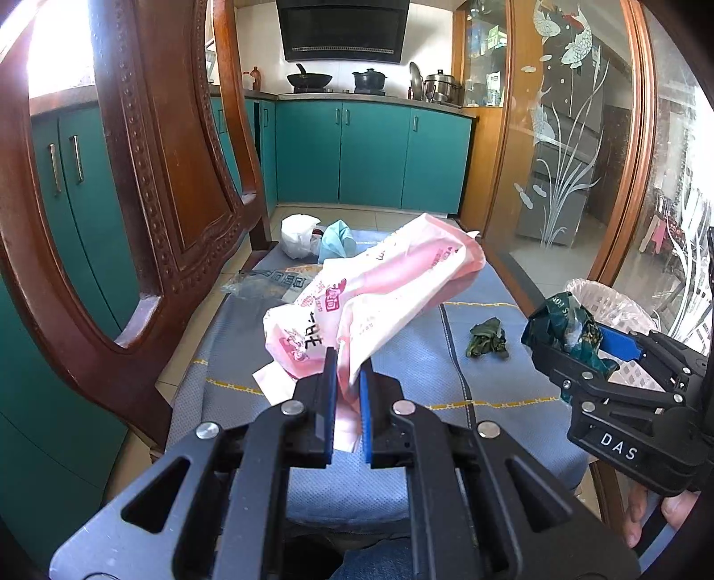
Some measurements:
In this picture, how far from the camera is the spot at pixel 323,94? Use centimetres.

136.1 cm

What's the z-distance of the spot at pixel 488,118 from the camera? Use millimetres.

1248 mm

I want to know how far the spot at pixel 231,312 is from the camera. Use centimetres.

30.1 cm

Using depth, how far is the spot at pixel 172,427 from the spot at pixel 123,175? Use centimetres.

20.3 cm

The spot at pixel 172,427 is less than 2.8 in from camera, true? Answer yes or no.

no

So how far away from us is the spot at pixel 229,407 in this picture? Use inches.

8.3 in

